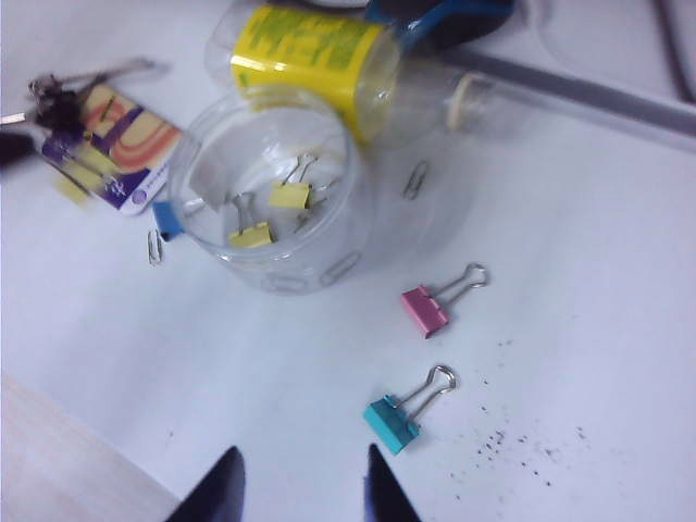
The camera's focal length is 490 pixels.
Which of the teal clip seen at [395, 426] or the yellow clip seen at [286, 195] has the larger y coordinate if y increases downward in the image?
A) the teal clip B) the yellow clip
A
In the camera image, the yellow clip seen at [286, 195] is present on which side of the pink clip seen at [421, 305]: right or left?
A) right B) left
B
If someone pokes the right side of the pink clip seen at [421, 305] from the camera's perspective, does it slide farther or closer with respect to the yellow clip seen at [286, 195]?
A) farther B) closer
B
